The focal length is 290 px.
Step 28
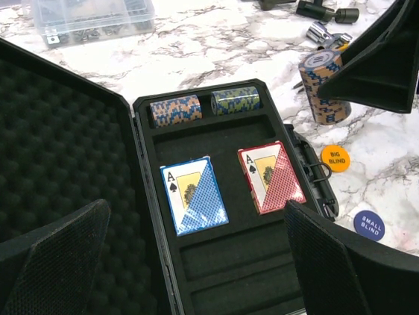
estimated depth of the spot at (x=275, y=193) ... 38 cm
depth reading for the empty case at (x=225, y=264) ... 36 cm
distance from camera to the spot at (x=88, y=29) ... 52 cm
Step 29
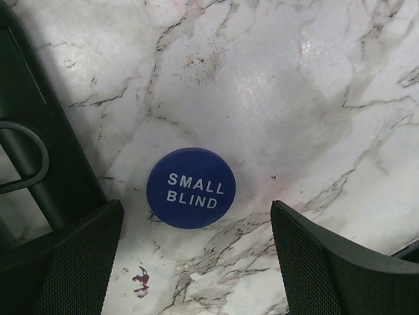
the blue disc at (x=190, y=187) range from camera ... 16 cm
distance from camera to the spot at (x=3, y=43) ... 11 cm
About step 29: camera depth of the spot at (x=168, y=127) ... 15 cm
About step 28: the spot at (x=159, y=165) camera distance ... 39 cm
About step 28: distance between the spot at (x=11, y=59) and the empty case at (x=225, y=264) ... 33 cm
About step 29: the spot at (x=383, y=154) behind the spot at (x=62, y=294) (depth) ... 8 cm
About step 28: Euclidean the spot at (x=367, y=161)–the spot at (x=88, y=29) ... 53 cm
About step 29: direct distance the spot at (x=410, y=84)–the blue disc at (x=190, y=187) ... 13 cm
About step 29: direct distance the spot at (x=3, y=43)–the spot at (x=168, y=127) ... 7 cm
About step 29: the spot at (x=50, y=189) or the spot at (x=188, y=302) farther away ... the spot at (x=188, y=302)
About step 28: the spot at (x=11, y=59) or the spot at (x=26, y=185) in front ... the spot at (x=26, y=185)
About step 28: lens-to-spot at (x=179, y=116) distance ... 41 cm
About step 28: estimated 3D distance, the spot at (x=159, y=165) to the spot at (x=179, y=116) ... 8 cm
